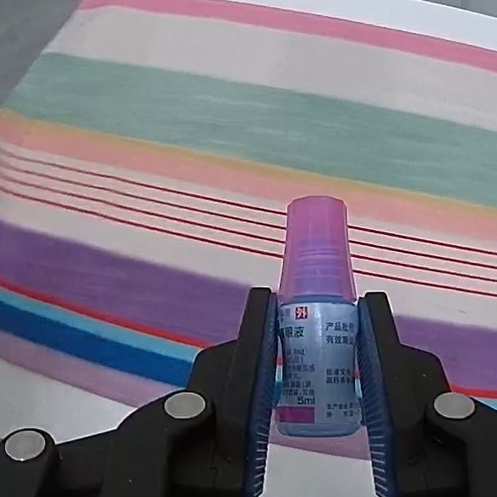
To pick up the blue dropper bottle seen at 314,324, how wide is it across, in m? 0.018 meters
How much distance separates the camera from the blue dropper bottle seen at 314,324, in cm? 11.0 centimeters
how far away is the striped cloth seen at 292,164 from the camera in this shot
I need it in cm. 44.6 centimeters
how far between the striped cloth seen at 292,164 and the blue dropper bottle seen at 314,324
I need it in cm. 33.9 centimeters
